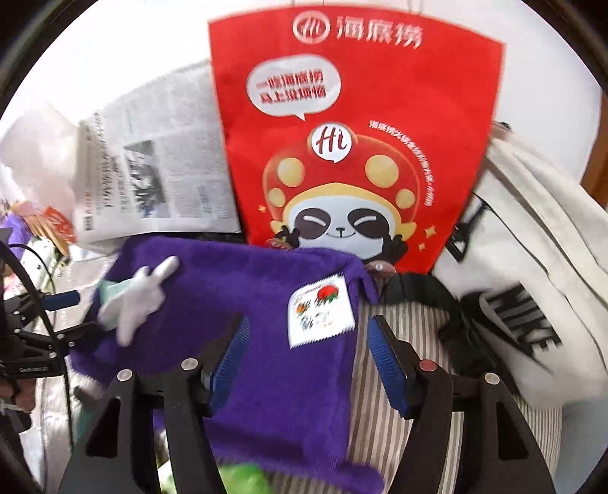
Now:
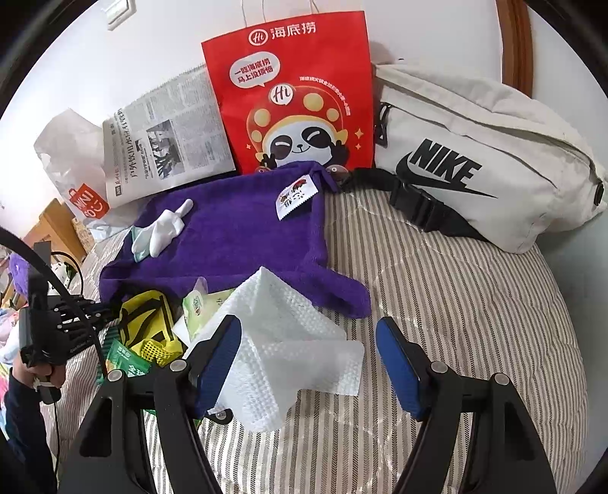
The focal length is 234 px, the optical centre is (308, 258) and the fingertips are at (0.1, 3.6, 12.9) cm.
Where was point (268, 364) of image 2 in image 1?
out of view
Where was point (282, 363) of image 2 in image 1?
out of view
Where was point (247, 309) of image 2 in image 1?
out of view
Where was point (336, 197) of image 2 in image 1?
[372, 312]
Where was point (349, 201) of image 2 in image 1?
[389, 323]
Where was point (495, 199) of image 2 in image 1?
[552, 377]
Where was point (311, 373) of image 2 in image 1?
out of view
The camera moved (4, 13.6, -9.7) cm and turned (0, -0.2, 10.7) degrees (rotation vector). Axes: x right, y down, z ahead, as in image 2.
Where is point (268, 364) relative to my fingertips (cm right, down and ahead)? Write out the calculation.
Match in image 1: out of view, so can't triangulate
Depth by eye ~ 13.7 cm
Right of the camera ~ -2.6 cm
Down from the camera ~ 6.8 cm
Offset = (right, down, depth) - fingertips = (-2.6, 6.8, 13.7) - (0.1, 3.6, 12.9) = (-2.7, 3.2, 0.8) cm
Between the fingers? no
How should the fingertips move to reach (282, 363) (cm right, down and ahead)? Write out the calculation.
Match in image 1: out of view, so can't triangulate
Depth by eye ~ 14.5 cm
Right of the camera ~ -1.8 cm
Down from the camera ~ 7.1 cm
Offset = (right, down, depth) - fingertips = (-1.8, 7.1, 14.5) - (0.1, 3.6, 12.9) = (-1.9, 3.5, 1.6) cm
Between the fingers? no
